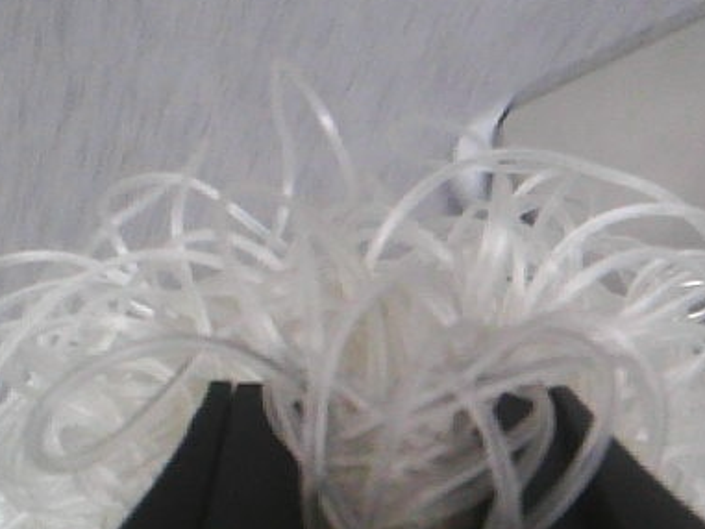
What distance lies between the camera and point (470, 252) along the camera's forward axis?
17.5 cm

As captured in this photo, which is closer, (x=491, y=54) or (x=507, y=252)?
(x=507, y=252)

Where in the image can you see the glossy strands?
[408, 339]

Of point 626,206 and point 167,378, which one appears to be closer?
point 167,378

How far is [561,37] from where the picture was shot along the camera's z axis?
13.18 inches

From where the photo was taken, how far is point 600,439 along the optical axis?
9.7 centimetres

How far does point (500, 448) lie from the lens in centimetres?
9.5

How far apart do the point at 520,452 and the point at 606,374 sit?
0.118ft

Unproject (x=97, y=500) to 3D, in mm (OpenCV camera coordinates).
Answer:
(-46, 42, 167)

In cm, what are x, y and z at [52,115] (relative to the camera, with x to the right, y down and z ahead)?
(-10.4, -5.2, 31.9)

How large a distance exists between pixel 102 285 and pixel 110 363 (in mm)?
41

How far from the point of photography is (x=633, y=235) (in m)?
0.251

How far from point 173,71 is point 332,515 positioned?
26.1 centimetres

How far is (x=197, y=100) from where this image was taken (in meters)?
0.323

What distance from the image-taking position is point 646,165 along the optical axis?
0.873 feet

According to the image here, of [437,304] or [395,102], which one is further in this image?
[395,102]

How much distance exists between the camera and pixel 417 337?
0.376 feet

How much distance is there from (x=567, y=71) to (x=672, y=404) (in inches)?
6.75
